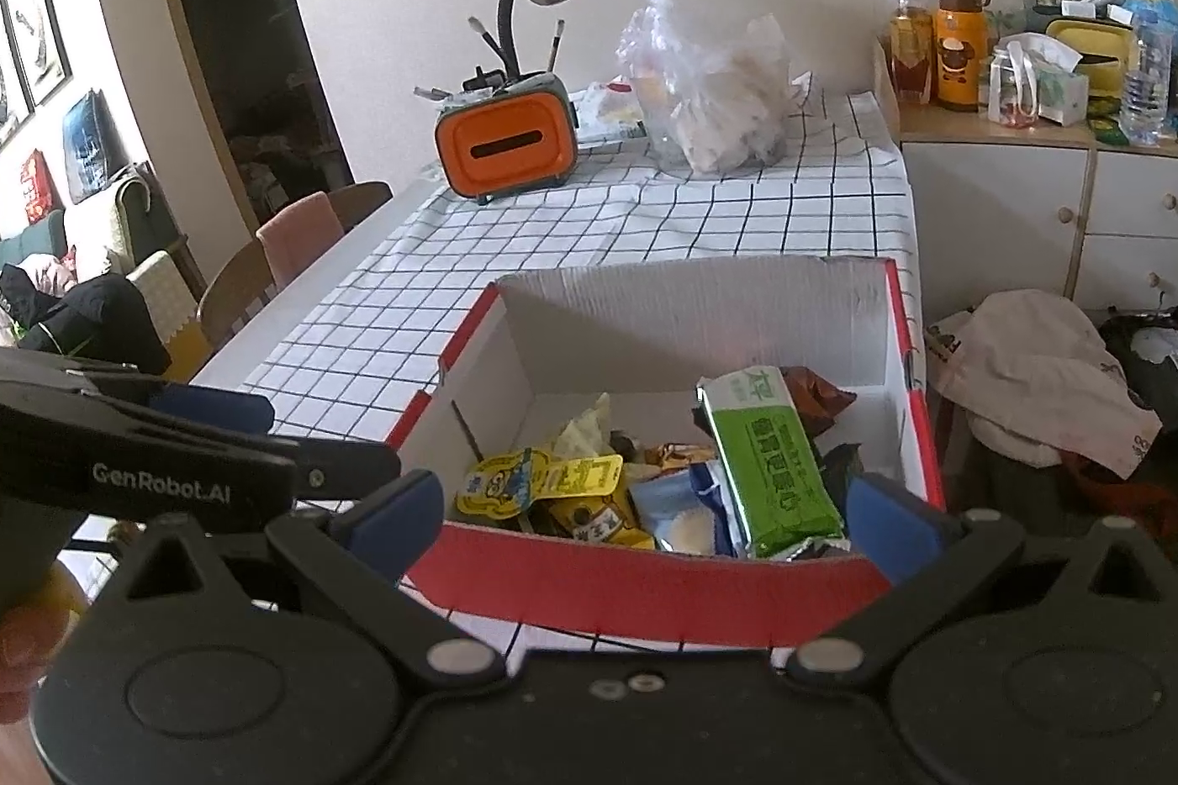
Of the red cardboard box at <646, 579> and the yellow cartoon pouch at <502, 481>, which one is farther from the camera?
the yellow cartoon pouch
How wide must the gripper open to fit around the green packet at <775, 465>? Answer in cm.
~4.5cm
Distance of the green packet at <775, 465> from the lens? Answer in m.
~0.298m
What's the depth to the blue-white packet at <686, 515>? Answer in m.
~0.318m
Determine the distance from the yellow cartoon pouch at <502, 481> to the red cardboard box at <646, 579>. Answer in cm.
~14.3cm
